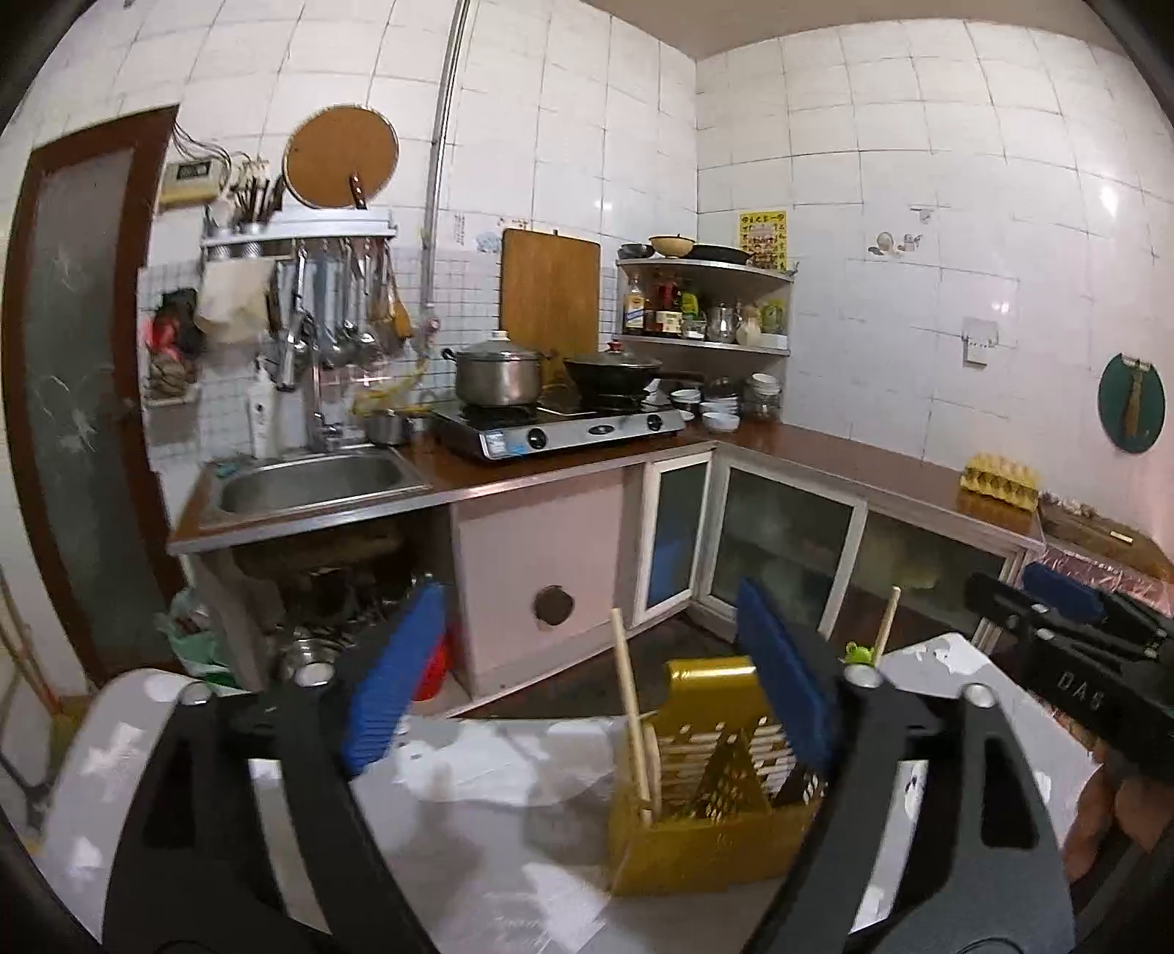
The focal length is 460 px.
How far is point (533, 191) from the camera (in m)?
1.439
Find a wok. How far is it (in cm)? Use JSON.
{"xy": [613, 371], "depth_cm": 136.0}
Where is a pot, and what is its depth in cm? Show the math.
Location: (500, 375)
Opposite edges: (456, 373), (540, 364)
Apparent size = √((540 - 456)² + (373 - 364)²) = 84 px
True size ≈ 22.5 cm
Distance from the camera = focal length · true size / apparent size = 460 · 22.5 / 84 = 123.2 cm
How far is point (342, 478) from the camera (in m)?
0.956
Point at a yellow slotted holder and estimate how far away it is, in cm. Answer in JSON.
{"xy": [705, 793], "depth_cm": 25.9}
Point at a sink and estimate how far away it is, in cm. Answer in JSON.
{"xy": [316, 481], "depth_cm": 92.8}
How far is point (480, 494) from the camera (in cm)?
95.7
